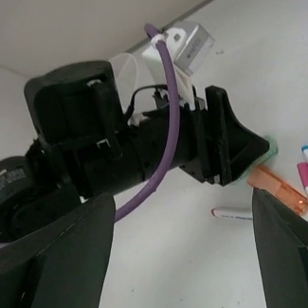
Is the orange marker located at [279, 188] at a distance of less than 500 millimetres from the tips of the gripper fingers? True or false?
Answer: true
how far left or right do the fingers have to go to be in line with the thin red-tipped pen located at [232, 215]
Roughly is fine. Spell it out.
Answer: right: fifty-one millimetres
Along the approach vector, what's the offset from the TCP to the thin red-tipped pen located at [232, 215]? Roughly is fine. Spell it out.
Answer: one hundred fifty-two millimetres
